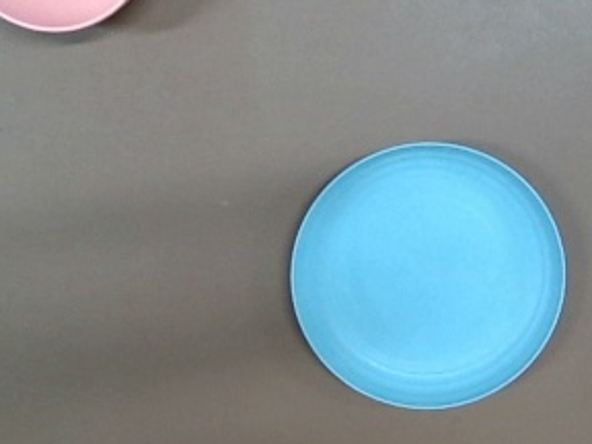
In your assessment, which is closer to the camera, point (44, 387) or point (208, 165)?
point (208, 165)

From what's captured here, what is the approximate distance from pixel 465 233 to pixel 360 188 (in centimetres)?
8.5

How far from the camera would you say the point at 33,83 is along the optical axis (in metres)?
0.612

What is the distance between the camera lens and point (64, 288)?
25.04 inches

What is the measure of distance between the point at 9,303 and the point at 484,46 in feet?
1.345

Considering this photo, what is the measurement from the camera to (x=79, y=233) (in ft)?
2.056

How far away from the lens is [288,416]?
2.064ft

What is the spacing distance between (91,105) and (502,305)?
33.8cm

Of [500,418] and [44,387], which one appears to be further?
[44,387]

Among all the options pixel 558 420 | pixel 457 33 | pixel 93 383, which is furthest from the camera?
pixel 93 383

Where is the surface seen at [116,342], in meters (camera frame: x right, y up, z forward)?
(-0.138, -0.094, 0.638)

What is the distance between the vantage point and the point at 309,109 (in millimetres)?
586

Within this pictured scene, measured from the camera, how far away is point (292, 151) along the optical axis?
593mm

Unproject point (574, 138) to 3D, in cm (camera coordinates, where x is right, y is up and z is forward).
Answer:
(20.3, 6.1, 56.1)

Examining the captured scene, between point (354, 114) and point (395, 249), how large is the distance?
10.4 centimetres

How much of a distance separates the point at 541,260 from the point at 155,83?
31.1 cm

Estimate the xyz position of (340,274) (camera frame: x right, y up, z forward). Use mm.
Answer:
(34, -39, 595)

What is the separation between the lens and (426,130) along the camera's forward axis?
576 mm

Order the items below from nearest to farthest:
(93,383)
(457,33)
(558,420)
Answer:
(457,33) → (558,420) → (93,383)

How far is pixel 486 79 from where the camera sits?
56.3cm

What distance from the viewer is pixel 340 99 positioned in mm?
581

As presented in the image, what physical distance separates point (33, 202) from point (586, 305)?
1.394ft

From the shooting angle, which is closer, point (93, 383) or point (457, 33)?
point (457, 33)
